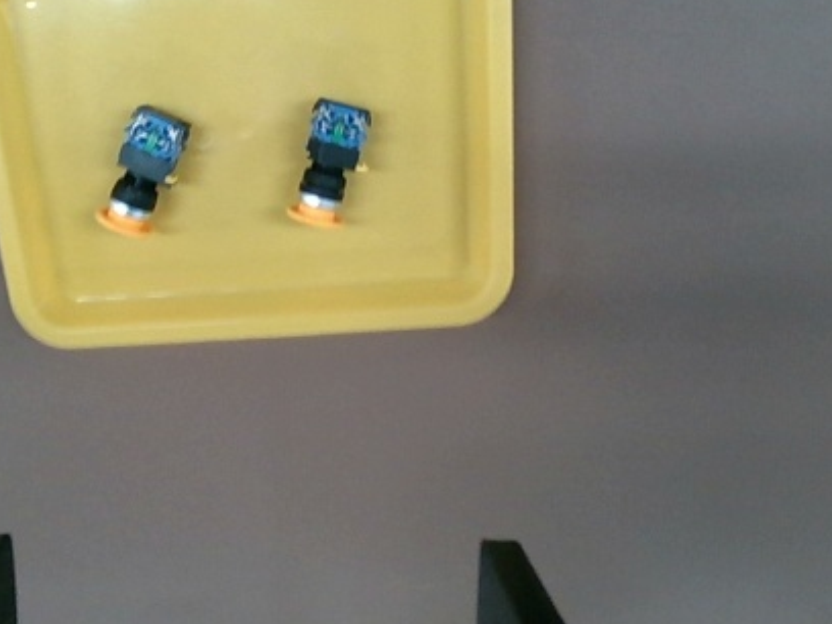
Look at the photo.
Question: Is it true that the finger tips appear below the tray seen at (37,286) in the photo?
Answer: Yes.

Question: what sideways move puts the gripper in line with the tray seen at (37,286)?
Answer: I need to move sideways to line up with the tray seen at (37,286), and the move is 17 centimeters left.

